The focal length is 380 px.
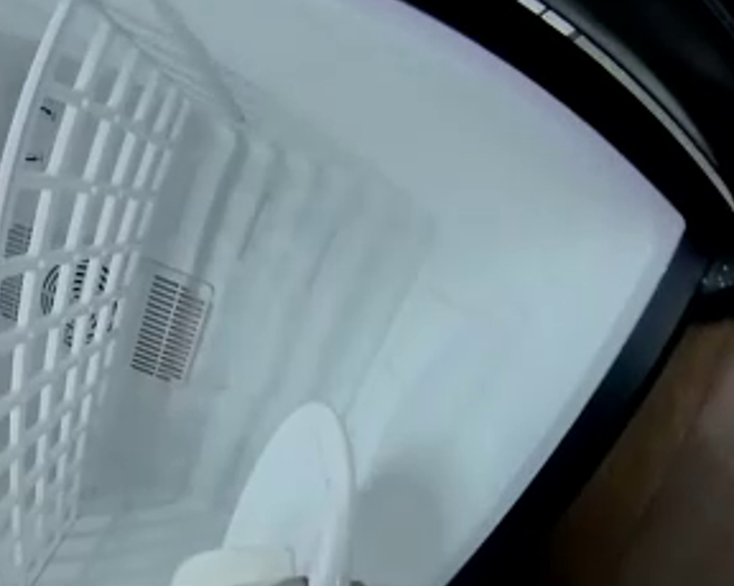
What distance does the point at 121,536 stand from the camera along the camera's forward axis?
0.254 meters

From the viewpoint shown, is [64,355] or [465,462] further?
[64,355]

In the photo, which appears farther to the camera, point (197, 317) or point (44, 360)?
point (197, 317)

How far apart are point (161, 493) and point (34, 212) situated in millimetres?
289

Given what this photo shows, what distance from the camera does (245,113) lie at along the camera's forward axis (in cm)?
22.6

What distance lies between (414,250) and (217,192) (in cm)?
16.0

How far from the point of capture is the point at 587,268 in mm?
142

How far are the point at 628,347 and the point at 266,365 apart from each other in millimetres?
269

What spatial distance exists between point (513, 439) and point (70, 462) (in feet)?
1.005

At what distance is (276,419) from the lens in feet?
1.068

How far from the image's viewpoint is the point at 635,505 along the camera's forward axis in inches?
4.81

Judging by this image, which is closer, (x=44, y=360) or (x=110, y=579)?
(x=44, y=360)

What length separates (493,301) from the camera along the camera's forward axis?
195 mm

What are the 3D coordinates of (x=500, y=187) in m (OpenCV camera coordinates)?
(0.058, -0.047, 0.170)

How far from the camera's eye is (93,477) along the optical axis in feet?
0.925

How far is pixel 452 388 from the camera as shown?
0.191m

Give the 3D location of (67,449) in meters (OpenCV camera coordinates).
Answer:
(-0.212, 0.099, 0.210)

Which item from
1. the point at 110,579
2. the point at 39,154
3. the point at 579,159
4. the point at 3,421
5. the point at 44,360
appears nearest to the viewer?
the point at 579,159

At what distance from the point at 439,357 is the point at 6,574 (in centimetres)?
30.4

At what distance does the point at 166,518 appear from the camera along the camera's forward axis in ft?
0.983

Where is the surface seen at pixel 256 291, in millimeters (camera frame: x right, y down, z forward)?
(-89, -3, 309)

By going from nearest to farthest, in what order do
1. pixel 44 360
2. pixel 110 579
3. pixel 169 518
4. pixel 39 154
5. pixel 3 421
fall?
pixel 3 421, pixel 44 360, pixel 110 579, pixel 39 154, pixel 169 518

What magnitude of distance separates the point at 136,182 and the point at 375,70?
6.41 inches
